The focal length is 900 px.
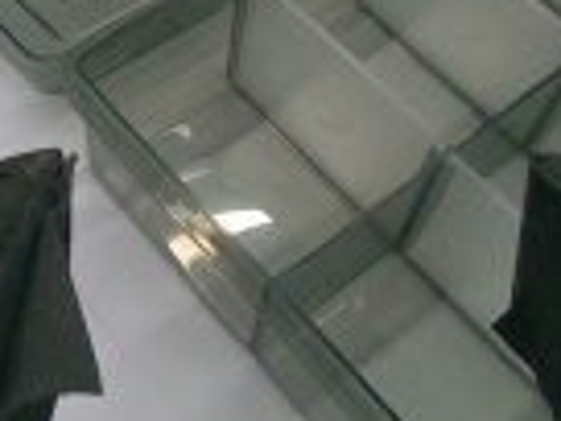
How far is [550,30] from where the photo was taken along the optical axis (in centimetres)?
21.2

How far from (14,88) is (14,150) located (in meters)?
0.02

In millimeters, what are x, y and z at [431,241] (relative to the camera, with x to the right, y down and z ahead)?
(33, 7, 207)

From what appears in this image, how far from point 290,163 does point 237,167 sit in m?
0.01

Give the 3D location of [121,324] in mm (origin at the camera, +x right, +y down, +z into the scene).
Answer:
(-36, 25, 200)

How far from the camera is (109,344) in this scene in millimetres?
198

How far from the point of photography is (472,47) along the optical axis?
235 mm

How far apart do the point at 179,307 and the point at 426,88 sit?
94mm

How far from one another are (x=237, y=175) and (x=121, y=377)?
0.06 m

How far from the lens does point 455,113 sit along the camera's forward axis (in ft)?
0.80

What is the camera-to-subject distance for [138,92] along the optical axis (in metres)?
0.23

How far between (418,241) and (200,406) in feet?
0.20

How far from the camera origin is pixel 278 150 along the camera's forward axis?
0.755ft

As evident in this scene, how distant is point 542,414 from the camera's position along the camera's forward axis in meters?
0.20

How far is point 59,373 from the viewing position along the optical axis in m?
0.09

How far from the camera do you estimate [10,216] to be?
0.09 m

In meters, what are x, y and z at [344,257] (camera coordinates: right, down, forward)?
(0.013, 0.010, 0.188)
